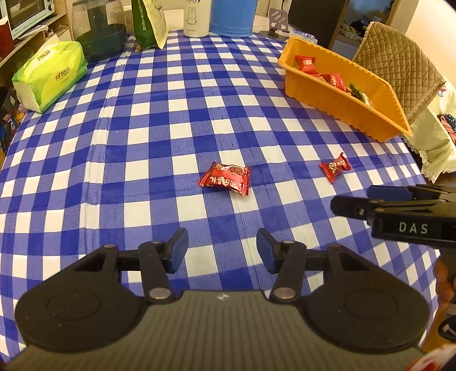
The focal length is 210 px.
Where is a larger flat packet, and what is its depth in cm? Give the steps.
Position in the image: (225, 178)
Edge pixels: (203, 174), (249, 182)
Size in the image = sqrt((249 - 203)^2 + (182 - 174)^2) = 47 px
Real size ≈ 5.0 cm
Depth = focal length * real size / size in the image = 210 * 5.0 / 47 = 22.3 cm
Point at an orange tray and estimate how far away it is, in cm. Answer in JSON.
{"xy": [379, 106], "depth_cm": 37.0}
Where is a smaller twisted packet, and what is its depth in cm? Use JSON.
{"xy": [334, 167], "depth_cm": 24.9}
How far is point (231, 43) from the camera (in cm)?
44.1
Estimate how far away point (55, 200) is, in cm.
19.5
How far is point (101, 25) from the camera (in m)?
0.309
